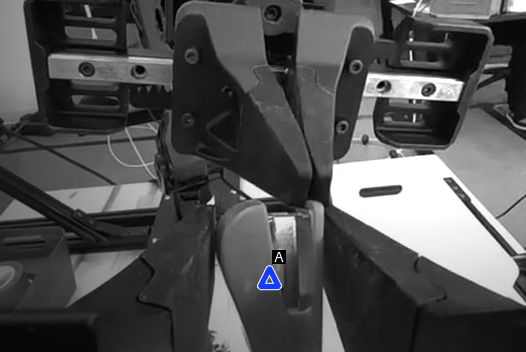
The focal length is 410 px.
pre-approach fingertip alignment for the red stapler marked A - Left by 0.2 centimetres, then down by 0.6 centimetres
